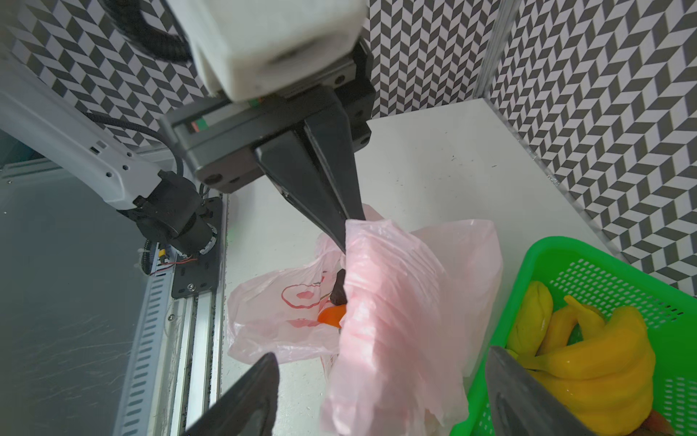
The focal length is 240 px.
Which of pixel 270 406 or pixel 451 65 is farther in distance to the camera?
pixel 451 65

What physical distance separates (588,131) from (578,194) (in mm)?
120

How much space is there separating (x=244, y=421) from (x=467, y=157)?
0.64 metres

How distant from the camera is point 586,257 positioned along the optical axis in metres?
0.35

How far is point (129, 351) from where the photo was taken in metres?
0.37

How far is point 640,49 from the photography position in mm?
376

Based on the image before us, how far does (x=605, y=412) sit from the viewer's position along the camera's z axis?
0.26m

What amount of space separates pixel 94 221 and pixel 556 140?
3.245ft

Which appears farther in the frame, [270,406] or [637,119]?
[637,119]

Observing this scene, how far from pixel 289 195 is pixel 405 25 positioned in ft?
2.03

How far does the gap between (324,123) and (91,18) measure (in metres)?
0.64

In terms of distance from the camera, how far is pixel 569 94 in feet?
1.61

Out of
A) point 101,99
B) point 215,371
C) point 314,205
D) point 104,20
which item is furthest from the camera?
point 101,99

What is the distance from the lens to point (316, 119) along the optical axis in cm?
11.2

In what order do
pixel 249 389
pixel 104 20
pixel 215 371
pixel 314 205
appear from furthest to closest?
pixel 104 20 → pixel 215 371 → pixel 314 205 → pixel 249 389

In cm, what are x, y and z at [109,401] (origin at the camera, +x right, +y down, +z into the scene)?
(-36.4, 22.6, 33.7)

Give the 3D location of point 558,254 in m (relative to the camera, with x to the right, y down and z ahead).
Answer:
(0.280, 0.038, 0.362)

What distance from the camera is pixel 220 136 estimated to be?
10.0 cm

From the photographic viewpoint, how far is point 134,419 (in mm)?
327

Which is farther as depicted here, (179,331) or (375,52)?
(375,52)

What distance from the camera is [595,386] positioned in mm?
261

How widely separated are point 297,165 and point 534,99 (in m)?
0.67

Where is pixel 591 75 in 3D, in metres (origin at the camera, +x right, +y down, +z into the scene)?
(0.406, -0.263, 0.446)
